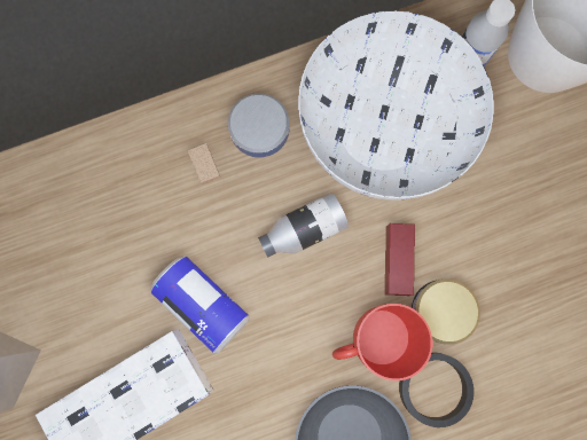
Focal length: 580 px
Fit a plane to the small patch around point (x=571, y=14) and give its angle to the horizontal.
78°
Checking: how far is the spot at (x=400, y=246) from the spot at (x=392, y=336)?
122 millimeters
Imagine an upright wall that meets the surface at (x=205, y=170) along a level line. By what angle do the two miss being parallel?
90°
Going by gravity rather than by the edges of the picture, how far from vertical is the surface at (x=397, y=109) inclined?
90°
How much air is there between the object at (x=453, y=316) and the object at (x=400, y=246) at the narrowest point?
6 millimeters
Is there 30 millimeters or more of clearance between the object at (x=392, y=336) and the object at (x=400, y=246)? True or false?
False
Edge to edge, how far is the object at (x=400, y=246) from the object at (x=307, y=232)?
54 millimeters
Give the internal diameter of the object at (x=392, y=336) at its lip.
84 millimeters
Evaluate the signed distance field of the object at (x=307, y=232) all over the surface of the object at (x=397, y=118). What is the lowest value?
21 millimeters
